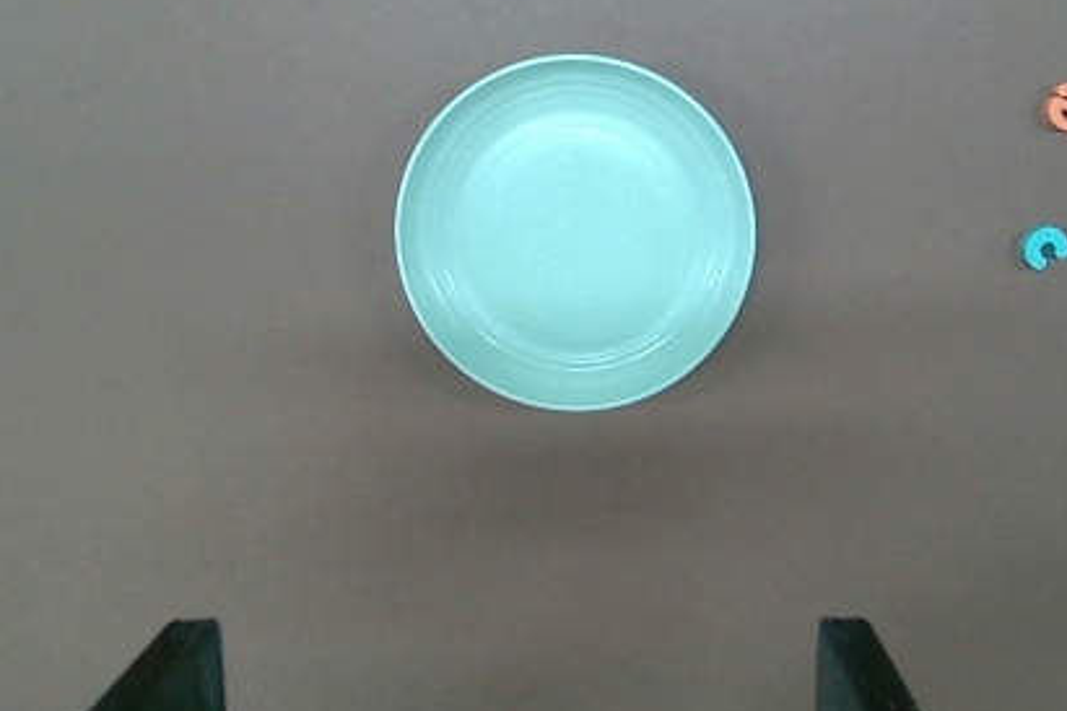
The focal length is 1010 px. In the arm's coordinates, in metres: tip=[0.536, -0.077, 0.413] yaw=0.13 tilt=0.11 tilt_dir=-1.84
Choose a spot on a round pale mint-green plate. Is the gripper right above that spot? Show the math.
Round pale mint-green plate: pixel (575, 224)
Spot straight below the gripper: (600, 232)
Offset right in the image ≈ -0.014 m
Offset up in the image ≈ 0.005 m
Image right, in the arm's axes = (cos(yaw), sin(yaw)) = (cos(0.13), sin(0.13)) = (0.992, 0.130)
Image up, in the arm's axes = (-sin(yaw), cos(yaw)) = (-0.130, 0.992)
Move = offset right × image right + offset up × image up = -0.014 × (0.992, 0.130) + 0.005 × (-0.130, 0.992) = (-0.015, 0.003) m
New position = tip + move = (0.536, -0.077) + (-0.015, 0.003) = (0.521, -0.074) m
Distance to move = √((-0.015)² + 0.003²) = 0.015 m
Lined up (within 0.02 m)? 0.015 < 0.02, so yes
